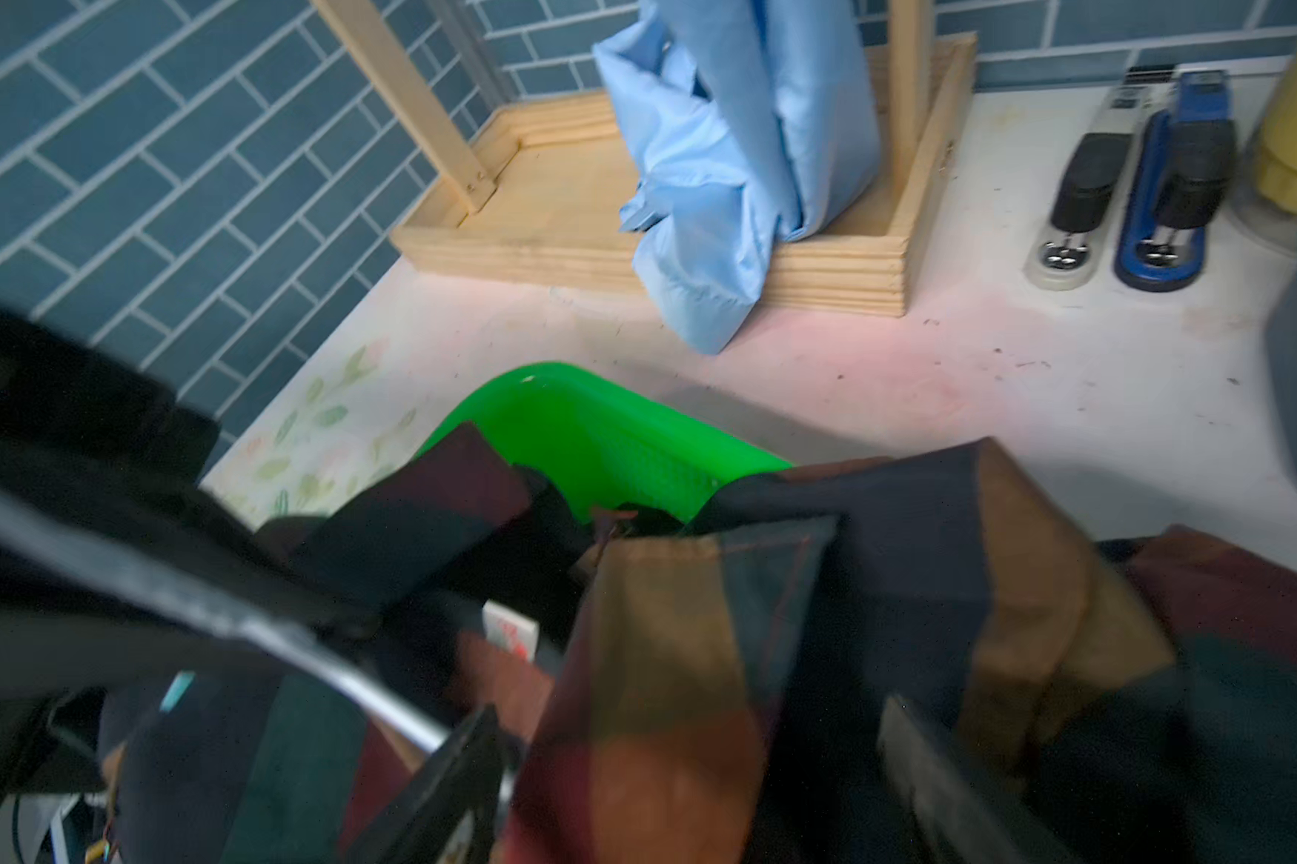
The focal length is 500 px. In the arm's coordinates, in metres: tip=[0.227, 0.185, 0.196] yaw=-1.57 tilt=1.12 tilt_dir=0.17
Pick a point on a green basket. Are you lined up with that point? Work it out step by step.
Green basket: pixel (617, 448)
Spot straight below the gripper: (812, 783)
Gap right in the image ≈ -0.076 m
Gap up in the image ≈ 0.143 m
Image right, in the arm's axes = (cos(yaw), sin(yaw)) = (cos(-1.57), sin(-1.57)) = (0.001, -1.000)
Image up, in the arm's axes = (-sin(yaw), cos(yaw)) = (1.000, 0.001)
Move = gap right × image right + gap up × image up = -0.076 × (0.001, -1.000) + 0.143 × (1.000, 0.001) = (0.143, 0.076) m
Goal = tip + move = (0.227, 0.185) + (0.143, 0.076) = (0.370, 0.261) m
Length of the move = √(0.143² + 0.076²) = 0.162 m
Lined up (within 0.02 m)? 0.162 ≥ 0.02, so no
